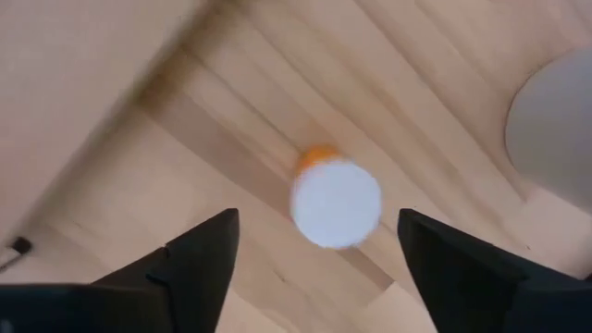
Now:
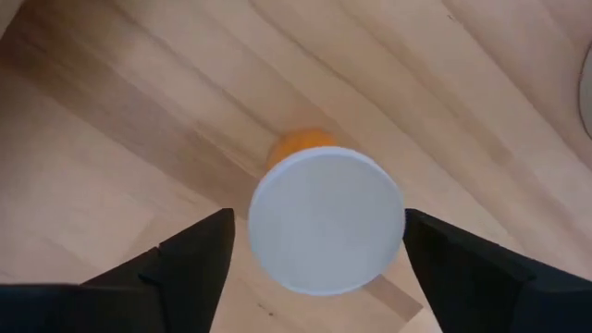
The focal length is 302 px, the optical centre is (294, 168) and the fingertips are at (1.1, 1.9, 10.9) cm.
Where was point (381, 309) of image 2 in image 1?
[362, 279]
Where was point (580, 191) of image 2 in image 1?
[508, 201]
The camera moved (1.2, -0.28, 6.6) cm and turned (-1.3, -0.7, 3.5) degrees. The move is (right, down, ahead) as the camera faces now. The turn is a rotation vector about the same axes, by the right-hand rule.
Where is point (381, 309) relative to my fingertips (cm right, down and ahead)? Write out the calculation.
Same point in image 1: (362, 279)
Lens distortion: small
Corrected for the turn = (362, 279) rotated by (1.3, 0.7, -3.5) degrees = (372, 267)
Shift in y = 267 - 309 = -42 px
Pixels from centre = 267 - 168 = 99 px
Depth = (focal length × move down - pixels from centre × move ahead) / shift = (302 × (-0.28) - 99 × 6.6) / (-42) = (-84.56 - 653.4) / (-42) = -737.96 / (-42) = 17.6 cm
Right of the camera = (x - centre x) × depth / focal length = (381 - 294) × 17.6 / 302 = 5.1 cm
Down from the camera = (y - centre y) × depth / focal length = (309 - 168) × 17.6 / 302 = 8.2 cm
From the fingertips = (right, down, depth) - fingertips = (5.1, 8.2, 17.6) - (1.1, 1.9, 10.9) = (4.0, 6.3, 6.7) cm
Between the fingers? no
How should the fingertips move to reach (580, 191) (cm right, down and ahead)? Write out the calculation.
Same point in image 1: (508, 201)
Lens distortion: small
Corrected for the turn = (508, 201) rotated by (1.3, 0.7, -3.5) degrees = (515, 181)
Shift in x = 515 - 580 = -65 px
Pixels from centre = 515 - 294 = 221 px
Depth = (focal length × move right - pixels from centre × move ahead) / shift = (302 × 1.2 - 221 × 6.6) / (-65) = (362.4 - 1458.6) / (-65) = -1096.2 / (-65) = 16.9 cm
Right of the camera ≈ 16.2 cm
Down from the camera ≈ 1.3 cm
From the fingertips = (right, down, depth) - fingertips = (16.2, 1.3, 16.9) - (1.1, 1.9, 10.9) = (15.1, -0.6, 6.0) cm
Between the fingers? no
